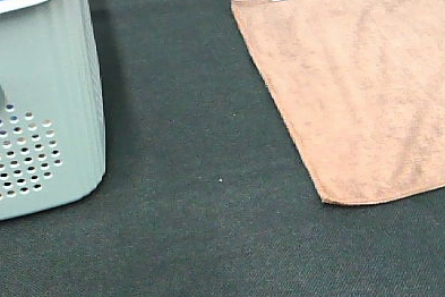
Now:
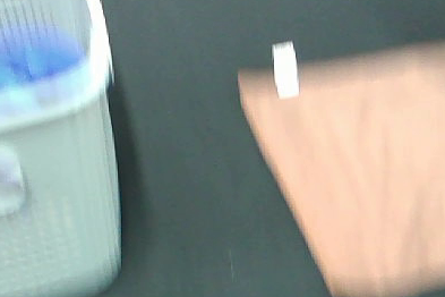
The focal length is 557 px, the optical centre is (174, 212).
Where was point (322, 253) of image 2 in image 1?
[313, 165]
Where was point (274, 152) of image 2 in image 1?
[267, 62]
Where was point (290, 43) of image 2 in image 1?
out of view
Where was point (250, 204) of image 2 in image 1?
[241, 116]
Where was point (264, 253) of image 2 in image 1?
[254, 165]
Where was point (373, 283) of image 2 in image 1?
[365, 195]
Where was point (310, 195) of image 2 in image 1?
[303, 106]
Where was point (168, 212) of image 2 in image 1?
[154, 124]
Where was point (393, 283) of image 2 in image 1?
[386, 194]
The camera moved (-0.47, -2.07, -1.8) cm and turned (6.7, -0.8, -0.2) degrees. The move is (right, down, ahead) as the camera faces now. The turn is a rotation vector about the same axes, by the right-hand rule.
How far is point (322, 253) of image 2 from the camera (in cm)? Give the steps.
Match in image 1: (313, 165)
Lens distortion: small
With the camera's turn undone = (313, 165) rotated by (-6.7, 0.8, 0.2) degrees = (321, 231)
Disparity in y = 231 − 253 = -22 px
Pixels from centre = 231 − 212 = 19 px
Depth = (focal length × move down − pixels from centre × move ahead) / disparity = (557 × (-2.07) − 19 × (-1.8)) / (-22) = (-1152.99 − (-34.2)) / (-22) = -1118.79 / (-22) = 50.9 cm
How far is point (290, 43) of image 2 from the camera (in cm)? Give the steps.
Match in image 1: out of view, so can't triangulate
Depth ≈ 79.0 cm
